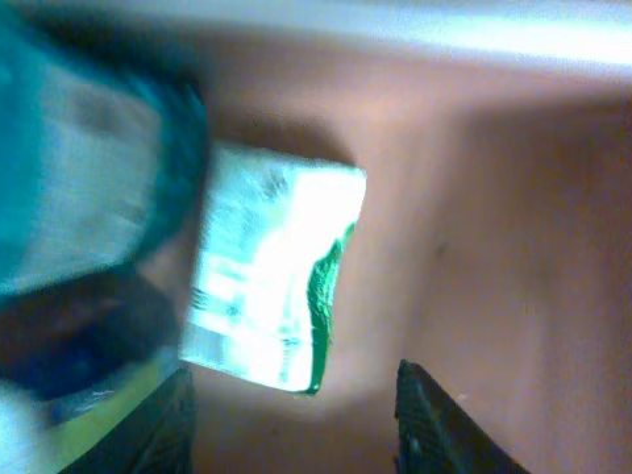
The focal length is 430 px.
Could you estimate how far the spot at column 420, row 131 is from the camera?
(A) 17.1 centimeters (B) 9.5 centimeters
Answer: A
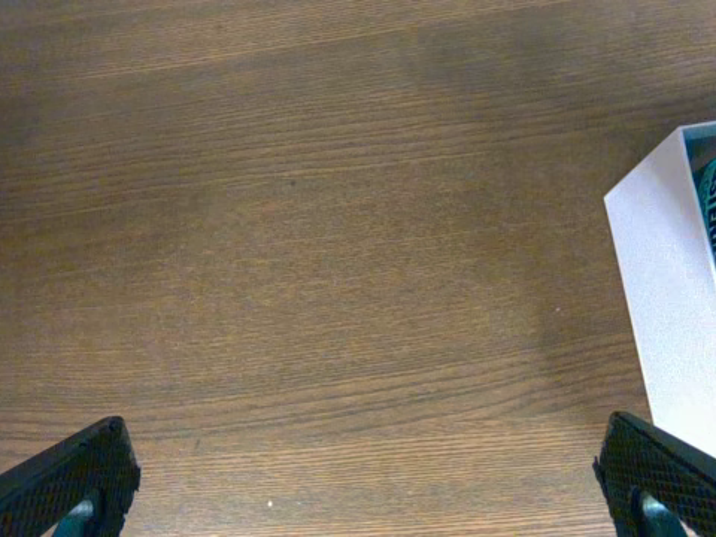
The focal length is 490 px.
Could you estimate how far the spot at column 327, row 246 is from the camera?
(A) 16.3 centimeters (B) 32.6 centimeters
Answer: B
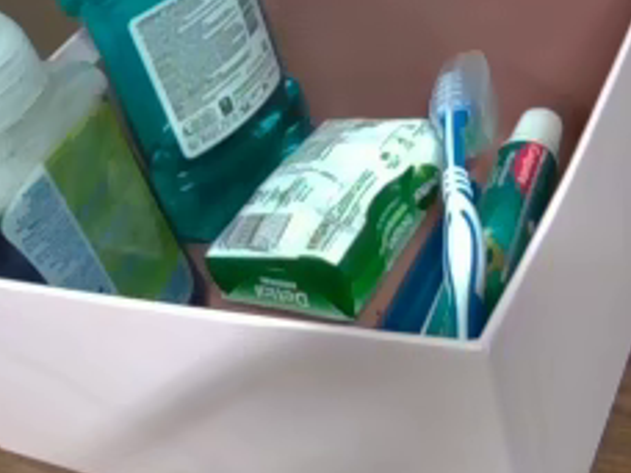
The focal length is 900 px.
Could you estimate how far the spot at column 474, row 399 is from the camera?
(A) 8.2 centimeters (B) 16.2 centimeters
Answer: B
